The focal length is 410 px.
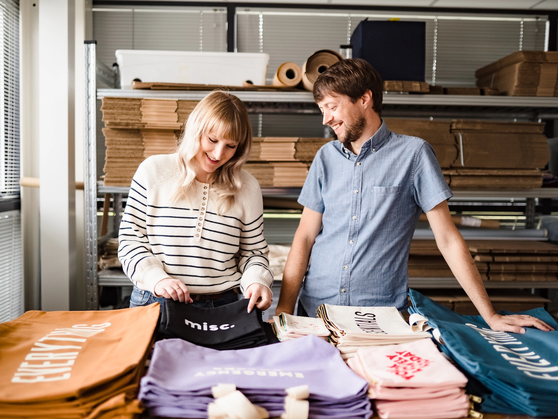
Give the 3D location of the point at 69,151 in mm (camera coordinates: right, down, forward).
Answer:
(-1154, -320, 2230)

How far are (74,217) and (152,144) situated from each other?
61cm

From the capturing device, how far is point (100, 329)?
0.95m

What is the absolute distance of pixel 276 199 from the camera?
2.80 metres

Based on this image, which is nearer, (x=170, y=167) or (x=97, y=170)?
(x=170, y=167)

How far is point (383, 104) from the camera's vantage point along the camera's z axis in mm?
2631

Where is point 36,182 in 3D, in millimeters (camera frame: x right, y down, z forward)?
(-1377, -155, 2290)

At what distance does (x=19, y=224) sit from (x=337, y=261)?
2.19 metres

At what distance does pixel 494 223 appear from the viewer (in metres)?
2.84

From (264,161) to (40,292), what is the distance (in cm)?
175

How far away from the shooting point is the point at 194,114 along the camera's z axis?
4.27 ft

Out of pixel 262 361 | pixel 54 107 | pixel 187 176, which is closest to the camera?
pixel 262 361

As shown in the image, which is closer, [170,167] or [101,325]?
[101,325]

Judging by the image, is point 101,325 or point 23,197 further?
point 23,197

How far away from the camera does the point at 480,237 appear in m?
2.72

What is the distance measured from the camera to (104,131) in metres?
2.29

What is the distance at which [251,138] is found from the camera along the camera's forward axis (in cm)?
134

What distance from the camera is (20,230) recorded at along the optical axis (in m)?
2.58

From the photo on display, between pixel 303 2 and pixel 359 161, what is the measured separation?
2097 millimetres

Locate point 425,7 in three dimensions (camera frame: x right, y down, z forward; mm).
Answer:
(1101, -1514, 3113)

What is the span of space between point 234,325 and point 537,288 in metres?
3.06

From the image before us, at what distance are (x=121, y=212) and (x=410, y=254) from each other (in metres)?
2.00

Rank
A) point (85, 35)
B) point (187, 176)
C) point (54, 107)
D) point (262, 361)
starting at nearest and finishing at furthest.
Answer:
point (262, 361), point (187, 176), point (54, 107), point (85, 35)
